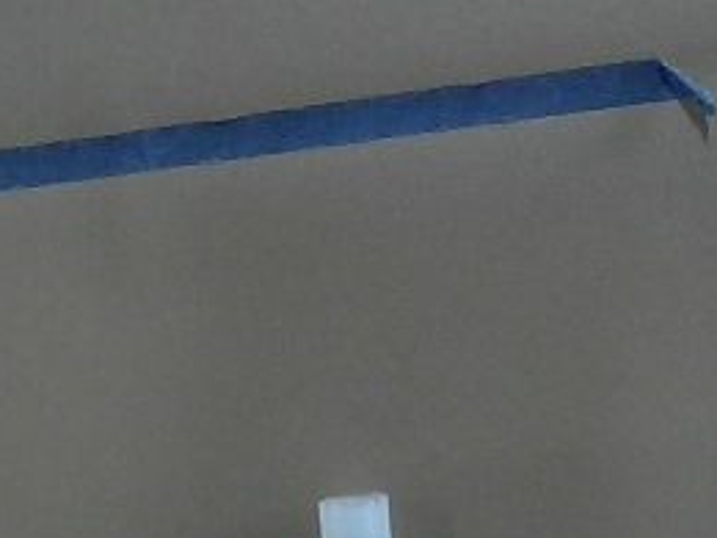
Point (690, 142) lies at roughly 28 centimeters from the camera.
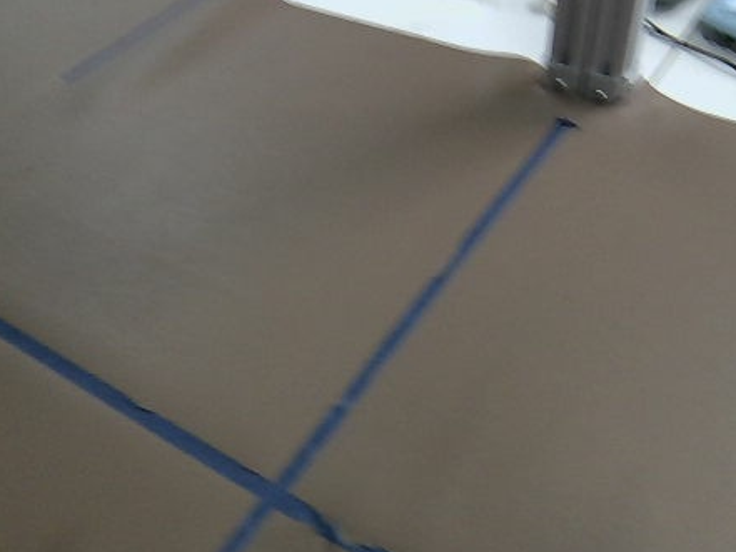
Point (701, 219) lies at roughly 49 centimeters from the camera.
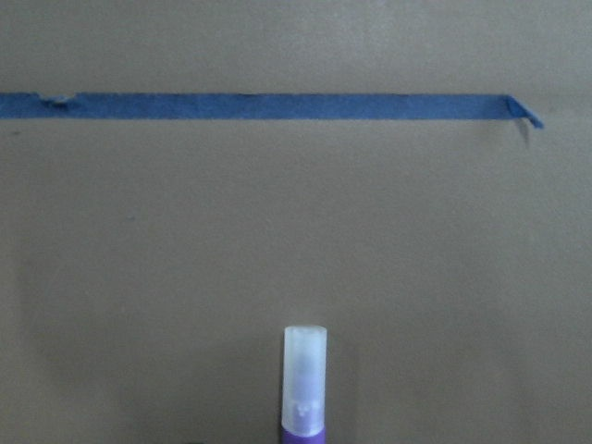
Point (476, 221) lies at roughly 17 centimeters from the camera.
